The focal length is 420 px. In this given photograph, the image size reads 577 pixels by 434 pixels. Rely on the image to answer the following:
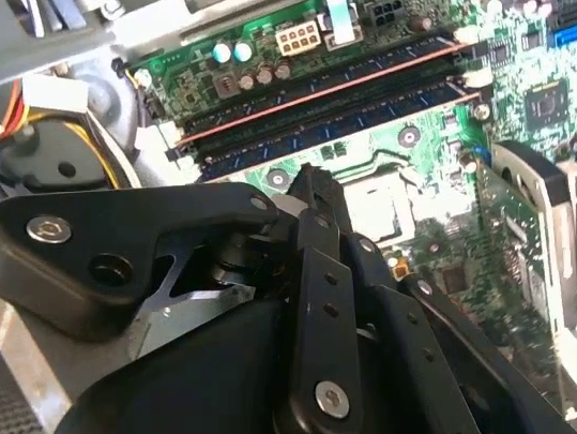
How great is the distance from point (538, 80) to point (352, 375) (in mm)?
205

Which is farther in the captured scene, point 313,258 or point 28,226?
point 313,258

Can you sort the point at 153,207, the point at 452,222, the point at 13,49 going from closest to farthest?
the point at 153,207
the point at 13,49
the point at 452,222

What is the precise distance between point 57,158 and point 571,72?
281mm

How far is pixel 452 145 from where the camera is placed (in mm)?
225

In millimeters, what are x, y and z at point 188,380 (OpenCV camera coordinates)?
(-15, 24, 63)

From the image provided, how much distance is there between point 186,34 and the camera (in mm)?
209

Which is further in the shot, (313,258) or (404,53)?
(404,53)

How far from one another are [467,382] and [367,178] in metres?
0.149

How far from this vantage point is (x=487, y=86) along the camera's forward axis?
0.193 meters

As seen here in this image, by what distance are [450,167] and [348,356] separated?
18.7 centimetres

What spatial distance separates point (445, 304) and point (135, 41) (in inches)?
7.39

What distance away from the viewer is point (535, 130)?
0.723 feet

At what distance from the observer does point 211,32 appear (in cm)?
20.6

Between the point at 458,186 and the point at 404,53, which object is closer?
the point at 404,53

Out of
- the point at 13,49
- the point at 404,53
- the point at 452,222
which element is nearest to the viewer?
the point at 13,49

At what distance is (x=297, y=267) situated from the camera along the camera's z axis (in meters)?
0.093

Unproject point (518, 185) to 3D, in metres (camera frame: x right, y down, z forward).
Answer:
(0.105, -0.014, 0.188)

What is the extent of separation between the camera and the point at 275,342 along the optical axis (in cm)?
7.7

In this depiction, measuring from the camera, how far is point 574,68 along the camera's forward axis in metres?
0.204

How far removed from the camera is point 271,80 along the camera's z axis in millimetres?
201

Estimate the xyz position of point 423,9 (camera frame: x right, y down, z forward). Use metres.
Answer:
(0.063, -0.097, 0.192)

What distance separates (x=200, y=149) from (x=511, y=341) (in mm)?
230
